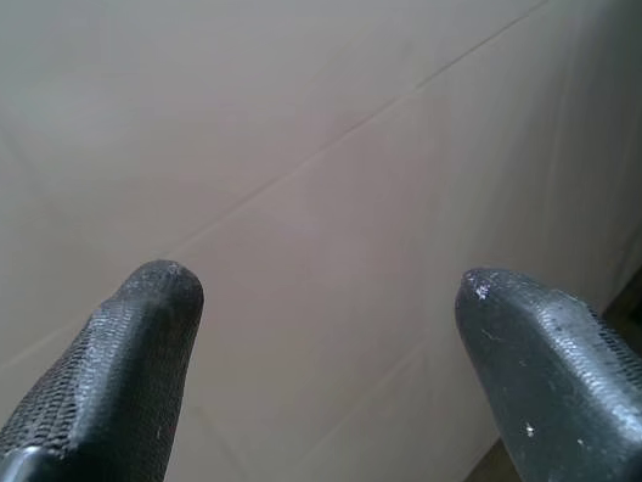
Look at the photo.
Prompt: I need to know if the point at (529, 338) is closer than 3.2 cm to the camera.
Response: no

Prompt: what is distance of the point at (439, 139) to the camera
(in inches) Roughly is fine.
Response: 13 in

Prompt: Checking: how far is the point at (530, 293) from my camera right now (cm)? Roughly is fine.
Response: 8 cm

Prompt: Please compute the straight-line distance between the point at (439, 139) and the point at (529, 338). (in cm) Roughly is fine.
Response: 28 cm

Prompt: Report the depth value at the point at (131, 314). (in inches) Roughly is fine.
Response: 3 in

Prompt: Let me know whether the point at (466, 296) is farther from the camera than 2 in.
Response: yes

